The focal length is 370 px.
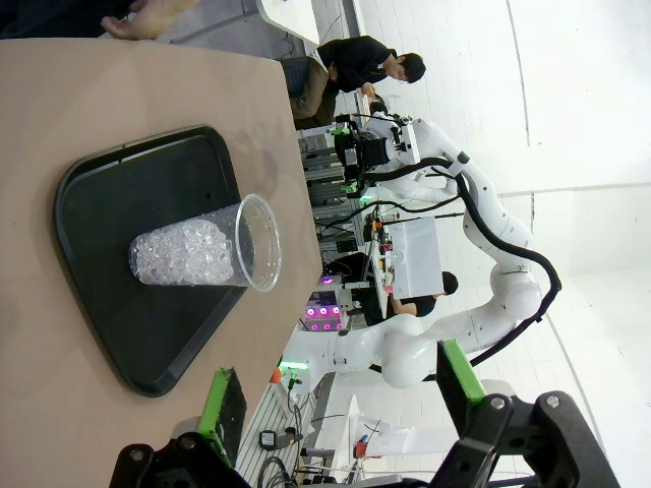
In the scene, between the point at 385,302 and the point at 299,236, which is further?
the point at 385,302

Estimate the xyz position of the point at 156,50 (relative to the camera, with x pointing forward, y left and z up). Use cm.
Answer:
(37.9, 23.0, 27.7)

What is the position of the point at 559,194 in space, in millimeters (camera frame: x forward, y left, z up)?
(3835, -2767, 850)

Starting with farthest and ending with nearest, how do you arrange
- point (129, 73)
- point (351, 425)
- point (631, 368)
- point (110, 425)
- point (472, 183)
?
1. point (631, 368)
2. point (351, 425)
3. point (472, 183)
4. point (129, 73)
5. point (110, 425)

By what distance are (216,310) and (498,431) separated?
48.3cm

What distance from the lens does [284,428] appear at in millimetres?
942

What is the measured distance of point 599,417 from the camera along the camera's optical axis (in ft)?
7.85

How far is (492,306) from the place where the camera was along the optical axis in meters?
0.83

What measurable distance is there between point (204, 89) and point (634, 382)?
3956 millimetres

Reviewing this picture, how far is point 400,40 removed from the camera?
11.090ft

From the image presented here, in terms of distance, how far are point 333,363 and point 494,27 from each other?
12.793 ft

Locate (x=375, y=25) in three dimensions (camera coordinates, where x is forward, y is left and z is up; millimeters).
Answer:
(3353, -456, 2567)

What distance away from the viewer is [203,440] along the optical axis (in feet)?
0.30

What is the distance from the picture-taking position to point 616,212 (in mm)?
3722

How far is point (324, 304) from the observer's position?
313.1 centimetres

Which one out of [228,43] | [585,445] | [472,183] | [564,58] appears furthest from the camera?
[564,58]

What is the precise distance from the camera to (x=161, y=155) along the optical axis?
1.336 ft

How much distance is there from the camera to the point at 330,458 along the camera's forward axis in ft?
3.82

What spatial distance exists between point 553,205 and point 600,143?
1.01 m

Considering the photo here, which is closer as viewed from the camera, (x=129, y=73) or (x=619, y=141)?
(x=129, y=73)

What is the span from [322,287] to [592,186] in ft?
11.62

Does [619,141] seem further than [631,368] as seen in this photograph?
Yes

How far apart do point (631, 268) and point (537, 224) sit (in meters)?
1.78
